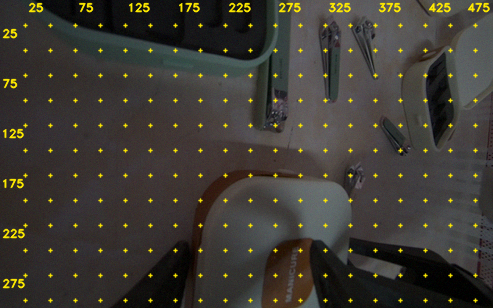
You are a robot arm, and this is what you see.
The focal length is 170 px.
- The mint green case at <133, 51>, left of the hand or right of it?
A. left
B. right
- A
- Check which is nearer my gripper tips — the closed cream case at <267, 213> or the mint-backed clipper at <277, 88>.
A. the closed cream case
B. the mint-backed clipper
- A
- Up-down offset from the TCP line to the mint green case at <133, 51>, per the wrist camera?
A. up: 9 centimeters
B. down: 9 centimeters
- A
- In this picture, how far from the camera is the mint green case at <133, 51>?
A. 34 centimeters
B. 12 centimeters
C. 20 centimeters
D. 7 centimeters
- D
